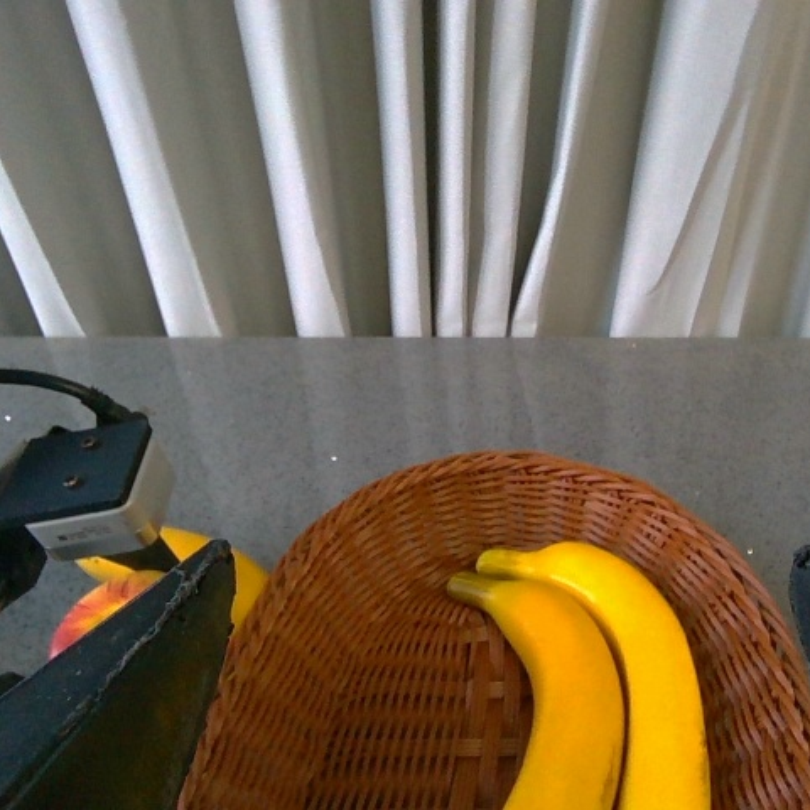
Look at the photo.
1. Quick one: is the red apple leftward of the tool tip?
yes
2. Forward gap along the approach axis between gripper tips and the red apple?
Close to 15.4 cm.
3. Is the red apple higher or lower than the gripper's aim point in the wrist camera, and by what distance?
Approximately 16.3 cm down.
